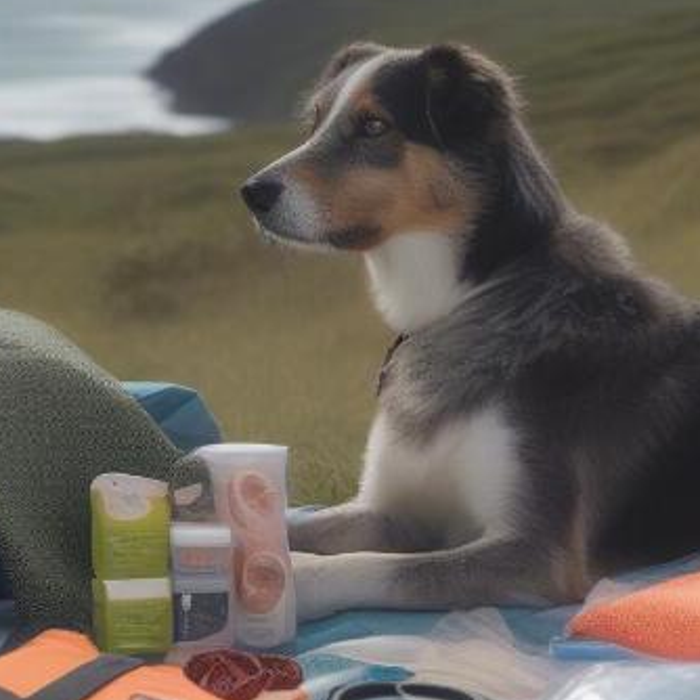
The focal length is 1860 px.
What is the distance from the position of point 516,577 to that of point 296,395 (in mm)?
3015

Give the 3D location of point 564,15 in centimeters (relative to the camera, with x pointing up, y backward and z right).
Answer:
(313, -1764, 201)

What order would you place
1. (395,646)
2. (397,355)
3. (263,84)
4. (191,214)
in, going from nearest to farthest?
(395,646) → (397,355) → (191,214) → (263,84)

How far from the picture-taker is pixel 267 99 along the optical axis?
1626 cm

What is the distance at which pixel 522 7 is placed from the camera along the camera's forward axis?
1797 cm

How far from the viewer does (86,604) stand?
13.9ft

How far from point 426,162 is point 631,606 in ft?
3.84

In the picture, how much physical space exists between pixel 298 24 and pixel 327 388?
412 inches

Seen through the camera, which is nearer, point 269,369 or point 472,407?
point 472,407

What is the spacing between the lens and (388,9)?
59.8 ft

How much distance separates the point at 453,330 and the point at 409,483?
15.5 inches

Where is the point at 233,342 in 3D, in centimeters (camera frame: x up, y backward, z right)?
(4, -904, -57)

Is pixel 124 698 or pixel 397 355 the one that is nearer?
pixel 124 698

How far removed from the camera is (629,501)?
15.2ft

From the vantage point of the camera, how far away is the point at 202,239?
35.5 feet

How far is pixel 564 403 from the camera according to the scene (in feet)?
14.8

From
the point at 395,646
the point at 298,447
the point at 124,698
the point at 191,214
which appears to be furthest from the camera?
the point at 191,214

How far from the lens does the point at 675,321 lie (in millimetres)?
4738

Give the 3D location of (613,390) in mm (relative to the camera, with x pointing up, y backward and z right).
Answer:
(-100, -4553, 639)

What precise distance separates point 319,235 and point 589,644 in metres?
1.18

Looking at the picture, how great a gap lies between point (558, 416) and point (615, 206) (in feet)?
21.9

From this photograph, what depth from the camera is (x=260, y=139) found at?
14.1 m
